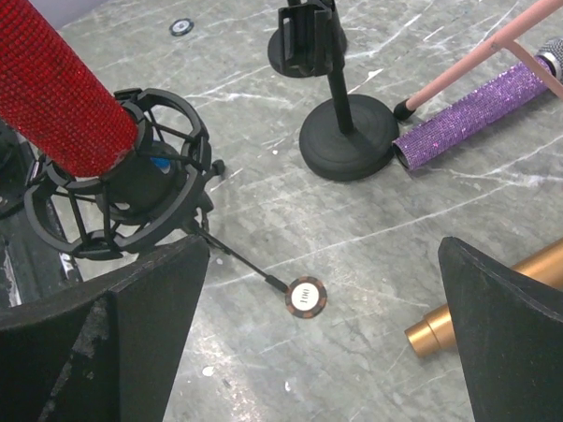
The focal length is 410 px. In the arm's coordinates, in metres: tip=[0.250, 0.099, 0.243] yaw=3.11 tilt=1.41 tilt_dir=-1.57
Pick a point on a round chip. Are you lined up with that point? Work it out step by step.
Round chip: at (307, 296)
Spot straight below the gripper: (376, 356)
Error right in the image ≈ -0.064 m
Error up in the image ≈ 0.055 m
Image right, in the arm's axes = (cos(yaw), sin(yaw)) = (cos(3.11), sin(3.11)) = (-1.000, 0.032)
Image up, in the arm's axes = (-sin(yaw), cos(yaw)) = (-0.032, -1.000)
Move = error right * image right + error up * image up = -0.064 * (-1.000, 0.032) + 0.055 * (-0.032, -1.000) = (0.062, -0.057) m
Goal = tip + move = (0.250, 0.099) + (0.062, -0.057) = (0.312, 0.042) m
Length of the move = sqrt(0.062^2 + (-0.057)^2) = 0.084 m
Lined up (within 0.02 m)? 0.084 >= 0.02, so no
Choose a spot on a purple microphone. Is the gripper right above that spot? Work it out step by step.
Purple microphone: at (516, 85)
Spot straight below the gripper: (376, 356)
Error right in the image ≈ 0.162 m
Error up in the image ≈ 0.258 m
Image right, in the arm's axes = (cos(yaw), sin(yaw)) = (cos(3.11), sin(3.11)) = (-1.000, 0.032)
Image up, in the arm's axes = (-sin(yaw), cos(yaw)) = (-0.032, -1.000)
Move = error right * image right + error up * image up = 0.162 * (-1.000, 0.032) + 0.258 * (-0.032, -1.000) = (-0.170, -0.253) m
Goal = tip + move = (0.250, 0.099) + (-0.170, -0.253) = (0.080, -0.154) m
Length of the move = sqrt((-0.170)^2 + (-0.253)^2) = 0.305 m
Lined up (within 0.02 m)? 0.305 >= 0.02, so no
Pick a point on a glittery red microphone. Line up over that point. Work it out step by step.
Glittery red microphone: at (2, 52)
Spot straight below the gripper: (376, 356)
Error right in the image ≈ -0.099 m
Error up in the image ≈ 0.051 m
Image right, in the arm's axes = (cos(yaw), sin(yaw)) = (cos(3.11), sin(3.11)) = (-1.000, 0.032)
Image up, in the arm's axes = (-sin(yaw), cos(yaw)) = (-0.032, -1.000)
Move = error right * image right + error up * image up = -0.099 * (-1.000, 0.032) + 0.051 * (-0.032, -1.000) = (0.097, -0.054) m
Goal = tip + move = (0.250, 0.099) + (0.097, -0.054) = (0.347, 0.045) m
Length of the move = sqrt(0.097^2 + (-0.054)^2) = 0.111 m
Already lined up (within 0.02 m)? 0.111 >= 0.02, so no
